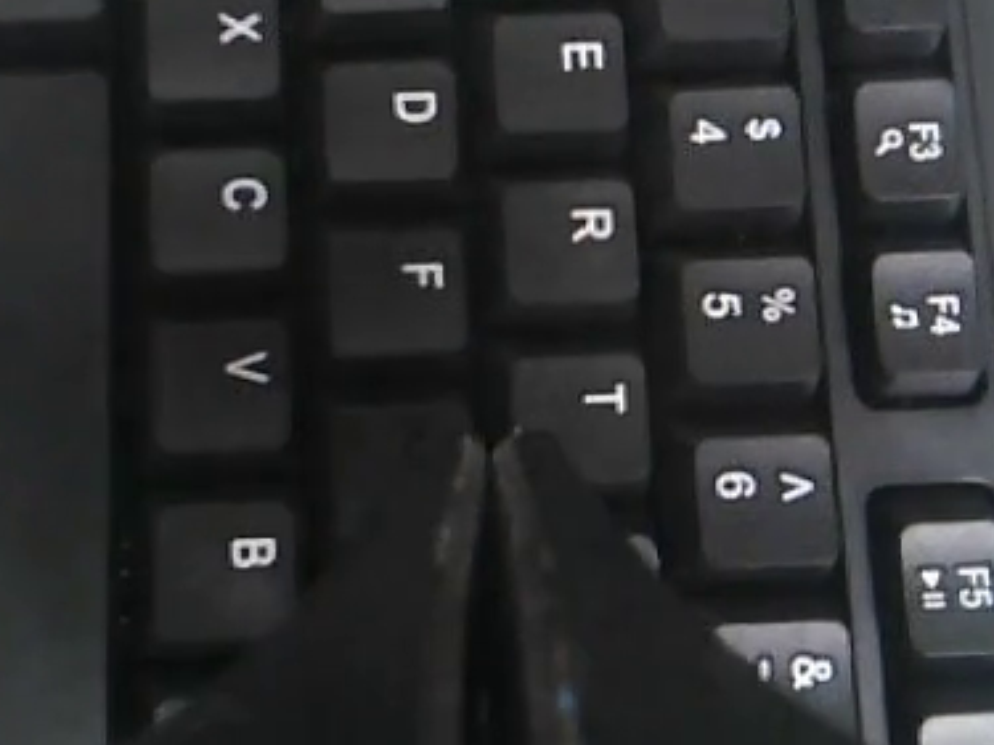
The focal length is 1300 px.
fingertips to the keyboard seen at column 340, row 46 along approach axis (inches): 1.8
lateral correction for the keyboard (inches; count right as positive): -0.6
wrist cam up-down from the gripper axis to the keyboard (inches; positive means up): 1.6
